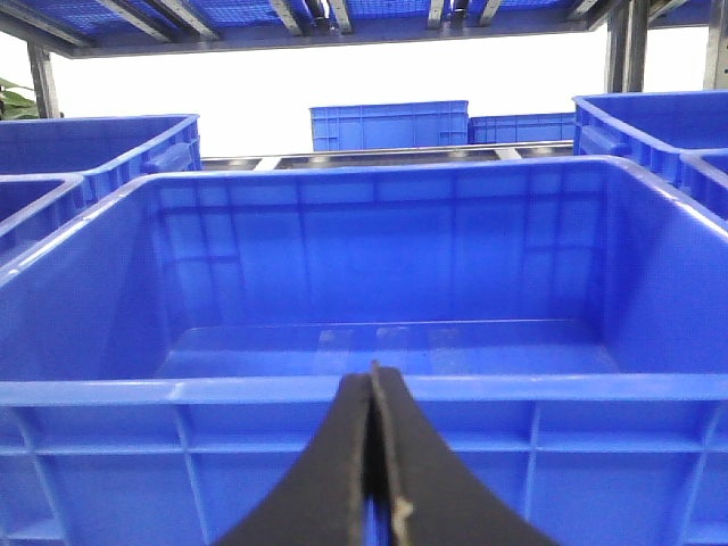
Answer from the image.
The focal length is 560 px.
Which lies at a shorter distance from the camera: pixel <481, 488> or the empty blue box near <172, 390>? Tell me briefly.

The nearer one is pixel <481, 488>.

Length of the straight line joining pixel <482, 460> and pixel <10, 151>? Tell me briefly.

Close to 863 mm.

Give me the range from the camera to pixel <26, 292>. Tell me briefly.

About 330 mm from the camera.

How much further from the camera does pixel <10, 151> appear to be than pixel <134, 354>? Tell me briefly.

Close to 367 mm.

